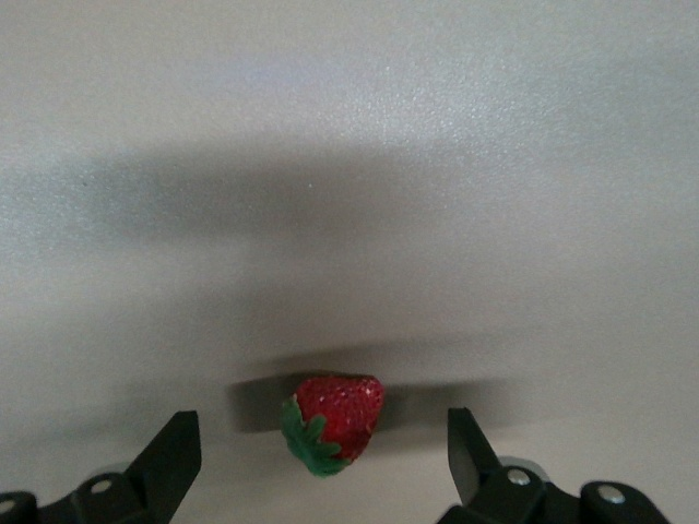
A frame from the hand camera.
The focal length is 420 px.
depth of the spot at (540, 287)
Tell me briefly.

Estimated at 14.8 cm.

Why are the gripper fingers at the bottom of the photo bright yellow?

The gripper fingers are black, not bright yellow.

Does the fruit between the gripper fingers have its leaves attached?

Yes, it does.

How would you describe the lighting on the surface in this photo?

Dim and uneven, with soft shadows

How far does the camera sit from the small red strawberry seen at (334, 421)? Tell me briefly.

About 14.1 cm.

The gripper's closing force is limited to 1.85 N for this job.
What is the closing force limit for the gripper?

1.85 N

